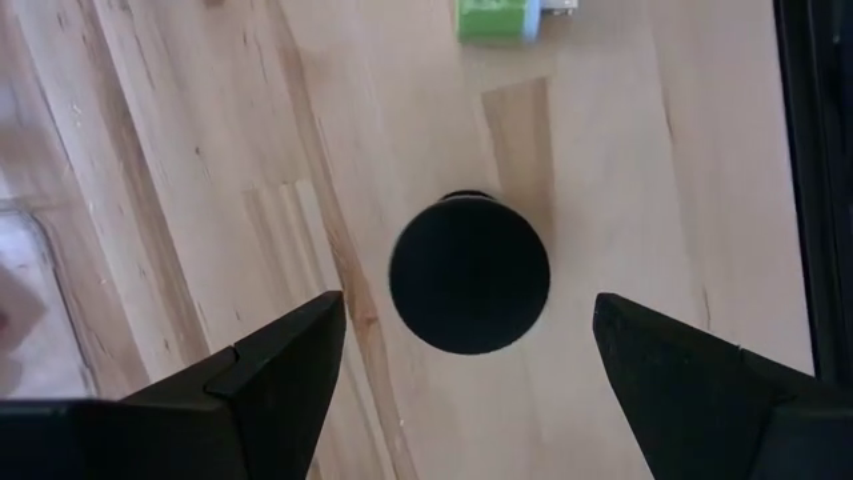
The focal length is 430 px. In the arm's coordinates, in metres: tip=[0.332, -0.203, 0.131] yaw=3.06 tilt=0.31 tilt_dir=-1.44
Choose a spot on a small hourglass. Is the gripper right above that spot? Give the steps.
Small hourglass: pixel (469, 278)
Spot straight below the gripper: (468, 307)
Gap right in the picture ~ 0.001 m
Gap up in the picture ~ 0.008 m
Picture right, in the arm's axes = (cos(yaw), sin(yaw)) = (cos(3.06), sin(3.06)) = (-0.997, 0.082)
Picture up, in the arm's axes = (-sin(yaw), cos(yaw)) = (-0.082, -0.997)
Move = gap right * picture right + gap up * picture up = 0.001 * (-0.997, 0.082) + 0.008 * (-0.082, -0.997) = (-0.002, -0.008) m
Target = tip + move = (0.332, -0.203) + (-0.002, -0.008) = (0.330, -0.211) m
Distance to move = sqrt((-0.002)**2 + (-0.008)**2) = 0.008 m
Lined up (within 0.02 m)? 0.008 < 0.02, so yes
